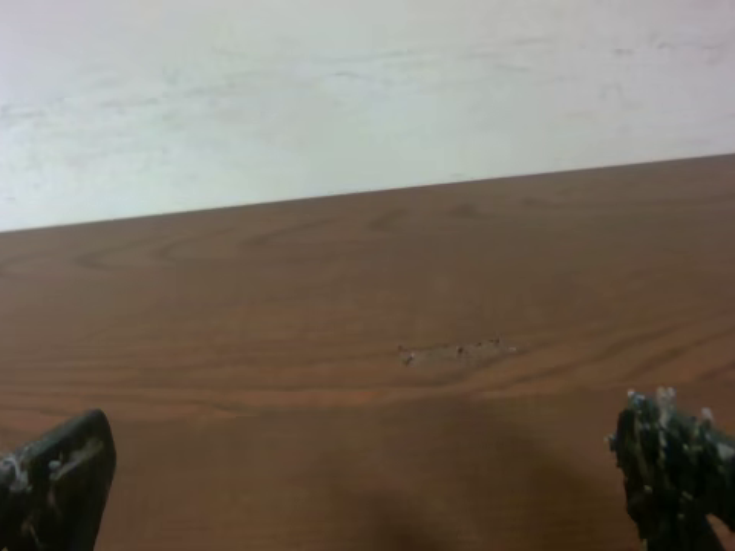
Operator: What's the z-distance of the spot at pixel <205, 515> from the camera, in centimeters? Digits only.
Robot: 27.1
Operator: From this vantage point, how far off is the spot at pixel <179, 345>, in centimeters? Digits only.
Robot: 40.0
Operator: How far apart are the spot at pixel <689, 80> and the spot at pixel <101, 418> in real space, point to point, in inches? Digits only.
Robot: 26.2
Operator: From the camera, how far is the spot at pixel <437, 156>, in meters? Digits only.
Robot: 0.600
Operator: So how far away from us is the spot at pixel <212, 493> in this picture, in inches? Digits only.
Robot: 11.1
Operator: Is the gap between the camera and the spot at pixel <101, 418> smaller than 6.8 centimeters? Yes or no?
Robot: No.
